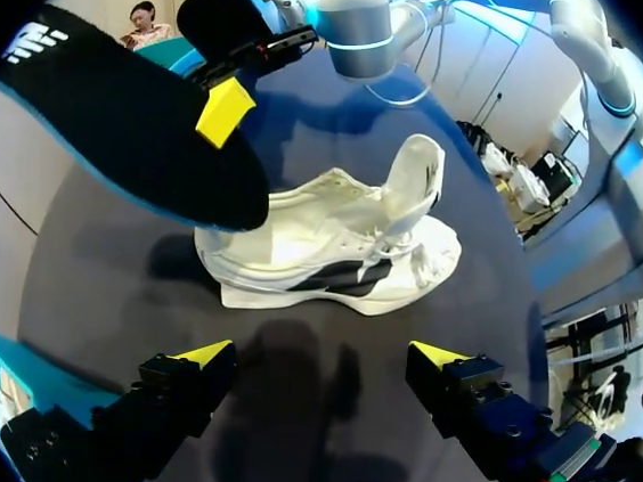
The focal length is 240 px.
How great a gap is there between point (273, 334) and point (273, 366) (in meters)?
0.034

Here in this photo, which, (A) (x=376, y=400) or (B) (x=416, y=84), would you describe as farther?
(B) (x=416, y=84)

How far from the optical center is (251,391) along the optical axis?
0.200m

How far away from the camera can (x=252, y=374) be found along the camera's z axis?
0.209 metres

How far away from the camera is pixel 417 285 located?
0.766ft

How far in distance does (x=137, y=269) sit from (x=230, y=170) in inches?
8.63

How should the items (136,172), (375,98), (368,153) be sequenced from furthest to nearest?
1. (375,98)
2. (368,153)
3. (136,172)

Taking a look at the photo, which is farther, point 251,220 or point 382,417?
point 382,417

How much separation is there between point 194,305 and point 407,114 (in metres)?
0.587

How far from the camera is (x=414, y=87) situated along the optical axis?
24.96 inches

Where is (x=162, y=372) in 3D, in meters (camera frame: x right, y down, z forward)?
(-0.051, 0.041, 0.056)

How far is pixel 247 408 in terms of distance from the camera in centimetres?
19.0

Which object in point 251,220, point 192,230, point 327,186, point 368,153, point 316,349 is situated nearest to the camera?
point 251,220

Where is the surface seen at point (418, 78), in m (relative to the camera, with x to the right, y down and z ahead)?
(0.364, -0.623, 0.706)

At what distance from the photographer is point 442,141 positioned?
0.472 meters

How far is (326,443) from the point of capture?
0.181m

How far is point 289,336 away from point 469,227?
1.079 ft

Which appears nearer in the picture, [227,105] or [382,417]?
[227,105]

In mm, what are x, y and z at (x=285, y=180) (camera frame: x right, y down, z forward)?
(-51, -87, 336)

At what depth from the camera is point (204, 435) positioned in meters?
0.164

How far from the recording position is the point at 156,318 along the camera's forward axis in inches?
8.52

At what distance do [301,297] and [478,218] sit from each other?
0.341 m

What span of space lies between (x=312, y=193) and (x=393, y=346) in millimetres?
185
